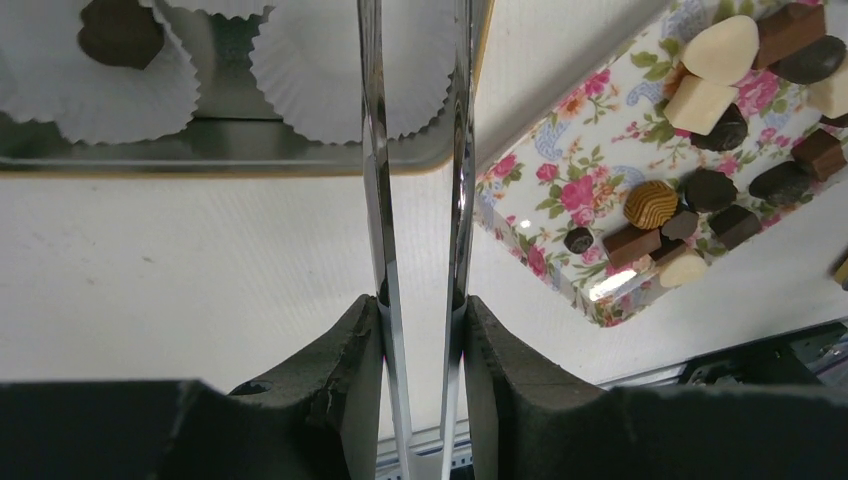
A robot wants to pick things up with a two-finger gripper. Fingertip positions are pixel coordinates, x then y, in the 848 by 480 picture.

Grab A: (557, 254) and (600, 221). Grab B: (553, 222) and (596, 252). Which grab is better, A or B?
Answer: A

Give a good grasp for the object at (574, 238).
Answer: [[553, 253], [601, 221]]

